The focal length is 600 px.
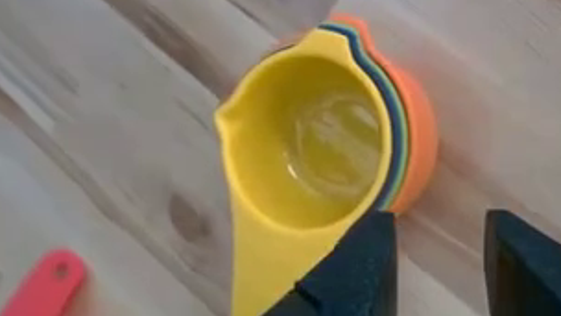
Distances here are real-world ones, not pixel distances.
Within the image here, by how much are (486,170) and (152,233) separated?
191 mm

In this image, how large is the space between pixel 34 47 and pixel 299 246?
0.251 m

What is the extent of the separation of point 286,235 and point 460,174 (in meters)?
0.086

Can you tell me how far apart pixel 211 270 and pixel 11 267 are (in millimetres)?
150

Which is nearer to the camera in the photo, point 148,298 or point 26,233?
point 148,298

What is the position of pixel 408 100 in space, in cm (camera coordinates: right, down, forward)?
(5.0, -2.2, 22.8)

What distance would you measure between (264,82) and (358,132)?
49 millimetres

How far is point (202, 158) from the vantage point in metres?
0.336

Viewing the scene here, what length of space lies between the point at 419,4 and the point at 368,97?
0.071m

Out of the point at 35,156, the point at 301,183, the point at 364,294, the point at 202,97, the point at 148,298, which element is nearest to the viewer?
the point at 364,294

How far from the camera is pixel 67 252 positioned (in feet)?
1.266

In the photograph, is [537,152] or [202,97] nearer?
[537,152]

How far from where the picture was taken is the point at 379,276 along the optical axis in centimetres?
7.8

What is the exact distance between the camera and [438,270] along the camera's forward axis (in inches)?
10.64

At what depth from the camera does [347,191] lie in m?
0.267

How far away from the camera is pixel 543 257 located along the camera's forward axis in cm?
7.9

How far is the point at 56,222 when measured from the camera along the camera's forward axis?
1.284 feet

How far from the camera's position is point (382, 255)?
0.085 m

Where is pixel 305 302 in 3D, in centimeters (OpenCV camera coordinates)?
(0.3, 1.7, 7.2)

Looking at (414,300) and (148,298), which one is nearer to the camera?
(414,300)

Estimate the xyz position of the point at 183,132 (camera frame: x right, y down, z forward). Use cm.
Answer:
(-5.1, -1.4, 34.2)

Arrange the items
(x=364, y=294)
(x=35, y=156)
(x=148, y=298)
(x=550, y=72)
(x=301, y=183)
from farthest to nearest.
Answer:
(x=35, y=156), (x=148, y=298), (x=301, y=183), (x=550, y=72), (x=364, y=294)

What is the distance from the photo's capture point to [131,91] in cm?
36.0
